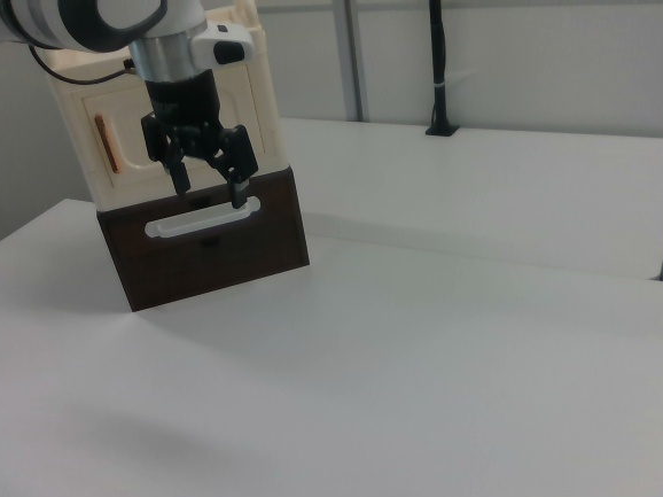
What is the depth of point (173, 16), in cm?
70.7
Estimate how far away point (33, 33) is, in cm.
66.3
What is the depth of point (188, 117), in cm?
77.3
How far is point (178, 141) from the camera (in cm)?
81.8
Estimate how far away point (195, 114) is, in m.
0.77
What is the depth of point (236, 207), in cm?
84.7
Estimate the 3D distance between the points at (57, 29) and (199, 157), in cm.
23.1
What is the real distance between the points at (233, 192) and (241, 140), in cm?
6.9
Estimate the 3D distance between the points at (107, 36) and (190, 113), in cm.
14.6
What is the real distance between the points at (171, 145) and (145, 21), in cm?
19.4
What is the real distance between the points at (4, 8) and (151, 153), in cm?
24.6
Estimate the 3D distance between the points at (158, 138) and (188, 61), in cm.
15.0
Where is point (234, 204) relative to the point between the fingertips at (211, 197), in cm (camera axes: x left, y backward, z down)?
-3.4, 3.3, 1.2
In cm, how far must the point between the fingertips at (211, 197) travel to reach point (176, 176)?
5.2
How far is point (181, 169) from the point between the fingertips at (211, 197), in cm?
5.4
